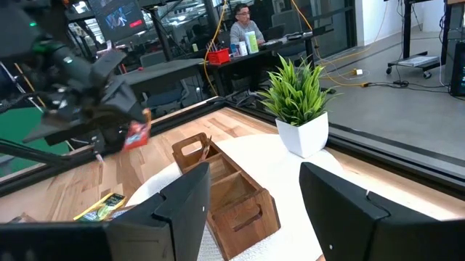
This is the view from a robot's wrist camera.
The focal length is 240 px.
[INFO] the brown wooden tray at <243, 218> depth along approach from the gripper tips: 0.117m
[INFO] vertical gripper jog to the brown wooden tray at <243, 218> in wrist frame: 0.129m down
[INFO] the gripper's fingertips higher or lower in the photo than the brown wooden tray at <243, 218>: higher
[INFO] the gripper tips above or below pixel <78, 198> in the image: above
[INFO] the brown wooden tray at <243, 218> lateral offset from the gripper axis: 0.003m left
